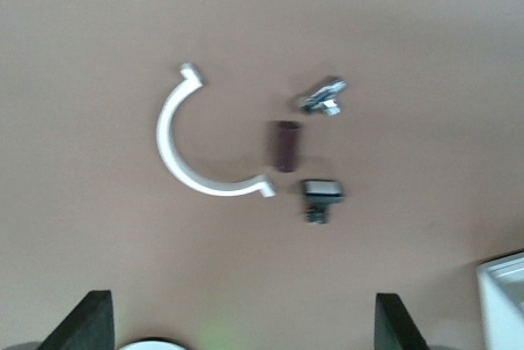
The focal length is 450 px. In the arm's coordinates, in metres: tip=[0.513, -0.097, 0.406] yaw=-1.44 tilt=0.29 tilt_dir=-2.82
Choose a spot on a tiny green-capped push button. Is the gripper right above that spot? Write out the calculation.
Tiny green-capped push button: at (324, 97)
Where the gripper would land: (242, 78)
Gap right in the picture ≈ 0.098 m
Gap up in the picture ≈ -0.024 m
Picture right, in the arm's axes = (cos(yaw), sin(yaw)) = (cos(-1.44), sin(-1.44)) = (0.130, -0.991)
Picture up, in the arm's axes = (-sin(yaw), cos(yaw)) = (0.991, 0.130)
Move = gap right × picture right + gap up × picture up = 0.098 × (0.130, -0.991) + (-0.024) × (0.991, 0.130) = (-0.011, -0.100) m
Target = tip + move = (0.513, -0.097) + (-0.011, -0.100) = (0.502, -0.197) m
Distance to move = √((-0.011)² + (-0.100)²) = 0.101 m
Lined up (within 0.02 m)? 0.101 ≥ 0.02, so no
